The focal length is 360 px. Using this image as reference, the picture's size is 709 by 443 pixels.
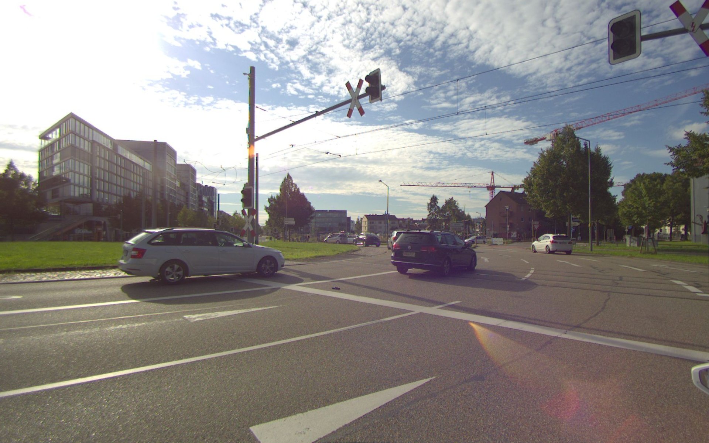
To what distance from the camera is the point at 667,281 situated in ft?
36.5

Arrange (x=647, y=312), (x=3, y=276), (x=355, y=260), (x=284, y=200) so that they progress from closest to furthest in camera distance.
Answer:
(x=647, y=312) → (x=3, y=276) → (x=355, y=260) → (x=284, y=200)

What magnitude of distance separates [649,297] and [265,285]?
9.05m

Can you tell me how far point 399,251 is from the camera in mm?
11406

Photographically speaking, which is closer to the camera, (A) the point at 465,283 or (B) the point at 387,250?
(A) the point at 465,283

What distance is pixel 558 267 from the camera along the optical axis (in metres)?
14.6

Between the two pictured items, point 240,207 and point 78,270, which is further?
point 240,207

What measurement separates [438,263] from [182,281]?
7.61 meters

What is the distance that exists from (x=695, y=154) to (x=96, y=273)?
2579 centimetres

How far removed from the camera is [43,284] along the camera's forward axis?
8977mm

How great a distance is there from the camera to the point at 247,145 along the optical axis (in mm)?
16804

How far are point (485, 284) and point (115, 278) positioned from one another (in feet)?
33.8

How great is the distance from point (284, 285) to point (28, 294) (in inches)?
210

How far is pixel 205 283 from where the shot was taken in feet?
30.7

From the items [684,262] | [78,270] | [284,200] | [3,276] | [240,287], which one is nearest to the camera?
[240,287]

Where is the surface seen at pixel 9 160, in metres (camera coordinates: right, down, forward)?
(-53.62, -9.41, 56.11)

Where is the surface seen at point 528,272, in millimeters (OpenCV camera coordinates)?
(6047, 1641, 12861)

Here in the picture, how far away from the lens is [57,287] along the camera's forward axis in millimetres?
8683

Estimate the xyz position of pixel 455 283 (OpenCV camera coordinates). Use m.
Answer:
(2.71, 1.56, 10.02)

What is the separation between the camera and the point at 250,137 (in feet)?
55.5

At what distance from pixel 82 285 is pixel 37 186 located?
217 feet

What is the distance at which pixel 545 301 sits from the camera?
7.74m

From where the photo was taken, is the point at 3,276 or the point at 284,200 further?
the point at 284,200
